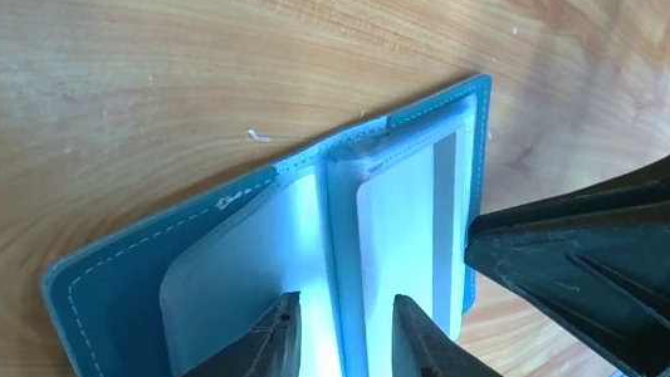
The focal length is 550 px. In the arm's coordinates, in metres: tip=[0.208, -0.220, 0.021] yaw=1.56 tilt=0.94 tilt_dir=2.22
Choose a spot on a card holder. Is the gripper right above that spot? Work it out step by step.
Card holder: pixel (152, 294)
Spot straight below the gripper: (316, 291)
Error right in the image ≈ -0.048 m
Error up in the image ≈ 0.015 m
Image right, in the arm's axes = (cos(yaw), sin(yaw)) = (cos(1.56), sin(1.56)) = (0.011, 1.000)
Image up, in the arm's axes = (-sin(yaw), cos(yaw)) = (-1.000, 0.011)
Move = error right × image right + error up × image up = -0.048 × (0.011, 1.000) + 0.015 × (-1.000, 0.011) = (-0.016, -0.048) m
Target = tip + move = (0.208, -0.220) + (-0.016, -0.048) = (0.192, -0.268) m
Length of the move = √((-0.016)² + (-0.048)²) = 0.051 m
Lined up (within 0.02 m)? 0.051 ≥ 0.02, so no
